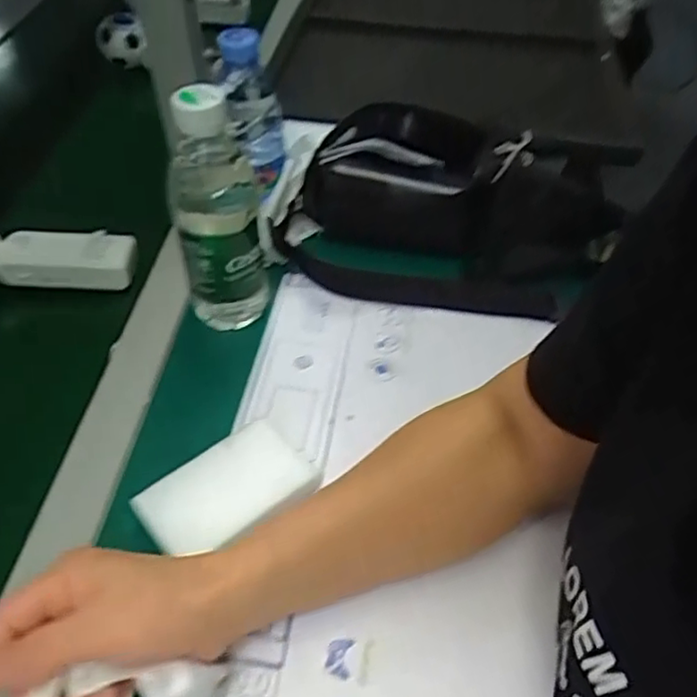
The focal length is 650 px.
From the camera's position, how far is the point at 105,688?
304mm

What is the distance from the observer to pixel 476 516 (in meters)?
0.371

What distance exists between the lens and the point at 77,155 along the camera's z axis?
1.007 meters

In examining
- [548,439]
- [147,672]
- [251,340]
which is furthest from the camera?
[251,340]

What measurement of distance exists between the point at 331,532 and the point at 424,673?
0.098m

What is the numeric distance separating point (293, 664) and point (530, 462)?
17.3 cm

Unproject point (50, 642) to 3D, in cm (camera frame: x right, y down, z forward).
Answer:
(-13.6, 13.4, 29.7)

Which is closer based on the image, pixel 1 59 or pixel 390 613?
pixel 390 613

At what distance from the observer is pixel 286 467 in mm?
440

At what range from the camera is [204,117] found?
40.2 centimetres

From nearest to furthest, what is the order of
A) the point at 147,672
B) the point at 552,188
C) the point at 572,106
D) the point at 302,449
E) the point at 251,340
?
the point at 147,672 → the point at 302,449 → the point at 251,340 → the point at 552,188 → the point at 572,106

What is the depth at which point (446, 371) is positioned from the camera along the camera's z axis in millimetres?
496

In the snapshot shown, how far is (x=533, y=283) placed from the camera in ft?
1.781

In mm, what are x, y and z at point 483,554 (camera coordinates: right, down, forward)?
(82, 125, 394)

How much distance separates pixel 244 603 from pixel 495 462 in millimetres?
156

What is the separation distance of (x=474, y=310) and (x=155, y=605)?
0.339 metres

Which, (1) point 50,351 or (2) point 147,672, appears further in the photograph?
(1) point 50,351

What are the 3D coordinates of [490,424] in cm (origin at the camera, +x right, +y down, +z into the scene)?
(8.2, 4.4, 37.6)

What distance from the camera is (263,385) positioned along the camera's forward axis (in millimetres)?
472

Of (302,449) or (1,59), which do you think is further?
(1,59)

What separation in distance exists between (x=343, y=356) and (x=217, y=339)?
4.04 inches

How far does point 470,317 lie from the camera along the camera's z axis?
1.751 feet

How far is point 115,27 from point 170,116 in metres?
0.210
